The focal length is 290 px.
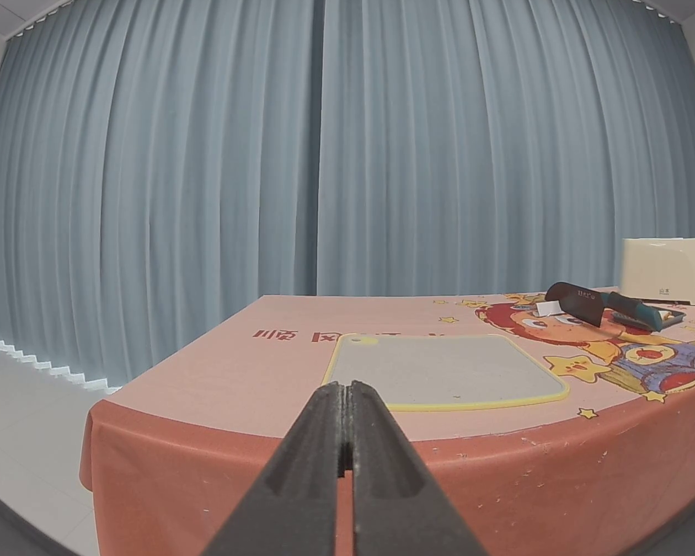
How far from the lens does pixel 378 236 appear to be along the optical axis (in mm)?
1257

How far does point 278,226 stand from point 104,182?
107.1 cm

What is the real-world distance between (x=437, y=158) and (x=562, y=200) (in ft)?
2.322

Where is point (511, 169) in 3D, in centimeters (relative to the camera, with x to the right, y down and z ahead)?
(79.5, -50.1, 121.9)

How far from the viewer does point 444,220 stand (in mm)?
1245

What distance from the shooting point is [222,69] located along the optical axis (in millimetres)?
1131

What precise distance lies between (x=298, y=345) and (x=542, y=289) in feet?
4.556

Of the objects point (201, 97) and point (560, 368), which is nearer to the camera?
point (560, 368)

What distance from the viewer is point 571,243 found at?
4.162ft

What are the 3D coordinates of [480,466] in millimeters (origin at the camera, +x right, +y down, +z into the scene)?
(97, 140, 184)

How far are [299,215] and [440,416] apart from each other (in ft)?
3.569

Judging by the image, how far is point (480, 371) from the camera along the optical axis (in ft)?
1.038

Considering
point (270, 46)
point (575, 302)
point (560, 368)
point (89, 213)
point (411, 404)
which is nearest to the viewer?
point (411, 404)

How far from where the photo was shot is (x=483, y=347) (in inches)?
15.25

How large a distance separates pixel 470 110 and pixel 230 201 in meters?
1.221

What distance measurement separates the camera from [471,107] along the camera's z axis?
117.2 cm

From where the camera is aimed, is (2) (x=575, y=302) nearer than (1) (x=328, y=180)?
Yes

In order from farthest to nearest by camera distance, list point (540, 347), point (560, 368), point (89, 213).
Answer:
point (89, 213)
point (540, 347)
point (560, 368)

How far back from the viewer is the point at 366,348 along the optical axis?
40.0 centimetres

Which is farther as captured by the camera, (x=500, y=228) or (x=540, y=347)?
(x=500, y=228)

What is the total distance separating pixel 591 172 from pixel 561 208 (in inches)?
12.06

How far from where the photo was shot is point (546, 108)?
116.3 centimetres

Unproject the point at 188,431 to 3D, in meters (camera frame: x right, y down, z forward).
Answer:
(-0.127, 0.129, 0.205)
